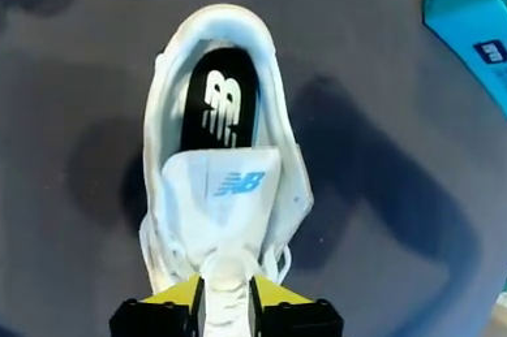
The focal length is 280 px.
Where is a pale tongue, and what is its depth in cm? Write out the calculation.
Location: (219, 193)
Endpoints: (166, 210), (272, 206)
Size in the image = √((272 − 166)² + (210 − 206)²) = 106 px
Physical size ≈ 5.7 cm
Depth = focal length × physical size ÷ size in the image = 280 × 5.7 ÷ 106 = 15.1 cm
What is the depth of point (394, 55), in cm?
27.1
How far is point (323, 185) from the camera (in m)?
0.271
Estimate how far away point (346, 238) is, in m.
0.284
